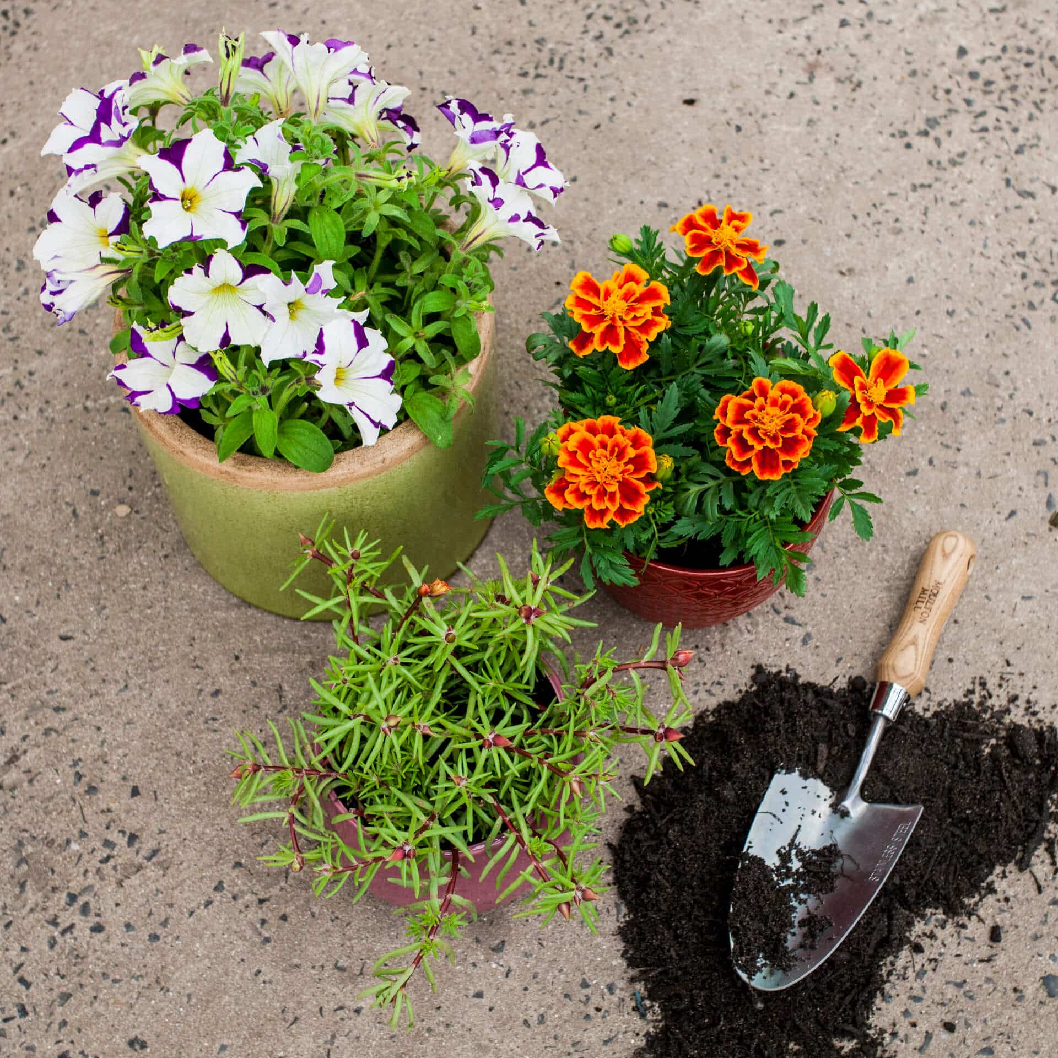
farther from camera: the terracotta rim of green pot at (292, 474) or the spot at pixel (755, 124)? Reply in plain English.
The spot at pixel (755, 124) is the farther one.
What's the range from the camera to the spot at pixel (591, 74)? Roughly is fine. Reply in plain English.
The depth is 134 centimeters.
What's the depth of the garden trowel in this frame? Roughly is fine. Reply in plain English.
Looks like 105 centimeters.
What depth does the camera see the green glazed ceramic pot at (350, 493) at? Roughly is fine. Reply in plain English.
The camera is 97 centimeters from the green glazed ceramic pot at (350, 493).
